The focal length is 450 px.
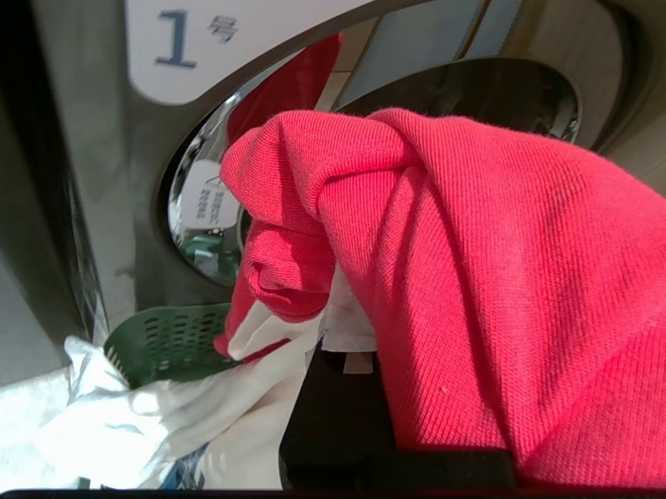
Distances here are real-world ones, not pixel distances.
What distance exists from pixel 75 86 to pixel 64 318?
506 millimetres

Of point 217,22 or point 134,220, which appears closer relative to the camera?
point 217,22

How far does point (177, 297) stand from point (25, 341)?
0.859 ft

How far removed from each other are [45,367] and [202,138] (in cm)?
69.6

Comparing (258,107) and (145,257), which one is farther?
(145,257)

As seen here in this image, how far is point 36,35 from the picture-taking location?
0.257 metres

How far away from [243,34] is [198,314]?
48.3 centimetres

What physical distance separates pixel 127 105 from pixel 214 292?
1.140ft

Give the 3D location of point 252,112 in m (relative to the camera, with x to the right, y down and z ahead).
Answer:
(-0.057, -0.099, 0.329)

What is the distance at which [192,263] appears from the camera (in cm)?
51.8

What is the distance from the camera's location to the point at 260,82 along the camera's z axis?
1.003ft

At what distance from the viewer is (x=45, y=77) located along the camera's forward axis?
0.936 feet

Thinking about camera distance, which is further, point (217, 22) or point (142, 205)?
point (142, 205)

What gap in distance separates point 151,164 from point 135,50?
0.109 meters

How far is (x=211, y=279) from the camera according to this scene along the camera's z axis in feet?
1.847

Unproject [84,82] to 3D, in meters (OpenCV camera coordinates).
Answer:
(-0.150, -0.102, 0.284)

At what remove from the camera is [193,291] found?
614mm

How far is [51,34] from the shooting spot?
256mm

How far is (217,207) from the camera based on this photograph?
410 mm

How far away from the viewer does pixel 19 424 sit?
0.805m

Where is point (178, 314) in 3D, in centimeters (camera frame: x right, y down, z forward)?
(-22.2, 9.4, 67.0)
